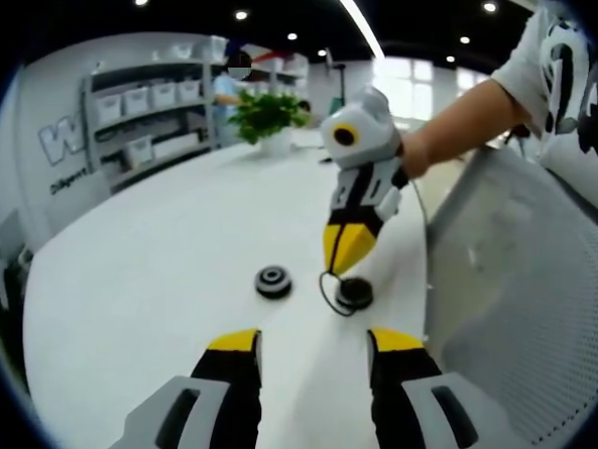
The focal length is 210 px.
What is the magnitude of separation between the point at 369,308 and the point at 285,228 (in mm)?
207

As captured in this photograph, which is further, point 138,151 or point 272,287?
point 138,151

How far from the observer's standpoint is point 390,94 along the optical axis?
12.616 ft

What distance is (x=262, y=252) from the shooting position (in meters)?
0.317

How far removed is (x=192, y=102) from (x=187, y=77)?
70.2 cm

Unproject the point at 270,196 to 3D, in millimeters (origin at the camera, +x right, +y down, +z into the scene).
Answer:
(-68, -68, 509)

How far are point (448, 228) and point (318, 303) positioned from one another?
261mm

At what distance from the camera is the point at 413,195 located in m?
0.475

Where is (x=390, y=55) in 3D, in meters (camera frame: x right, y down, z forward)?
(2.030, -3.927, 3.473)

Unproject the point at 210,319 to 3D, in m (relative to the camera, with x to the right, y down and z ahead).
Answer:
(-0.102, 0.106, 0.211)

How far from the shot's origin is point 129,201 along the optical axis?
0.617m

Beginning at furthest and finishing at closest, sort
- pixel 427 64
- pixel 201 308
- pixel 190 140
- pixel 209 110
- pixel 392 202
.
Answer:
pixel 427 64 > pixel 190 140 > pixel 209 110 > pixel 201 308 > pixel 392 202

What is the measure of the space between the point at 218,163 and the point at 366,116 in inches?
34.01

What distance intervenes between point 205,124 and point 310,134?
79.81 inches

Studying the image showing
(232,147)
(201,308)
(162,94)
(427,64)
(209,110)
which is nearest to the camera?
(201,308)

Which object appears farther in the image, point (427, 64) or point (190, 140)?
point (427, 64)

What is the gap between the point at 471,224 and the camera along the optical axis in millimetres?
247

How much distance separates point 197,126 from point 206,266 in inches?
120.33

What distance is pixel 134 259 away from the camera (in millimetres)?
310

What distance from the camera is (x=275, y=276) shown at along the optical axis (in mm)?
243

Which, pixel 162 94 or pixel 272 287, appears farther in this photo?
pixel 162 94

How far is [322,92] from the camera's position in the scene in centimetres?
432.5

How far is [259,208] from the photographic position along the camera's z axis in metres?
0.451
